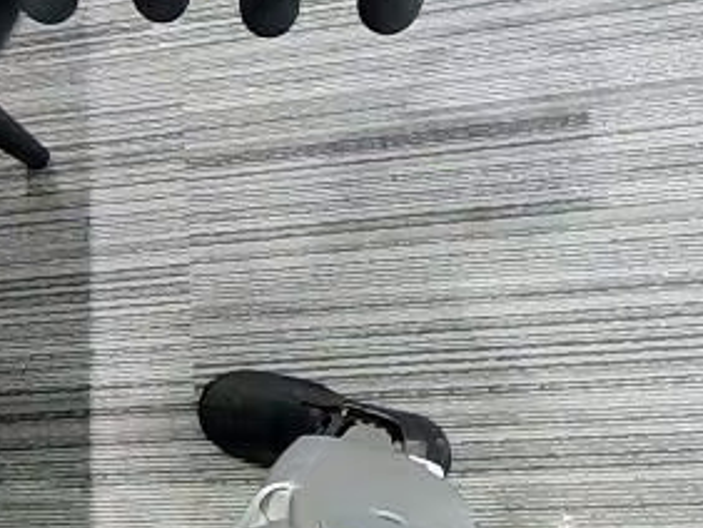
<question>How far away from the viewer does point x=589, y=494 sit?</question>
<answer>Measured from the camera, point x=589, y=494 is 62.1 cm away.</answer>
<question>What's the distance to point x=352, y=332 from the camera position?</question>
<answer>From the viewpoint of this photo, point x=352, y=332 is 63.9 cm away.</answer>
<question>Give the 3D distance separating point x=479, y=245 and point x=412, y=379.</question>
<answer>As the crow flies, point x=479, y=245 to point x=412, y=379 is 12.0 cm.</answer>
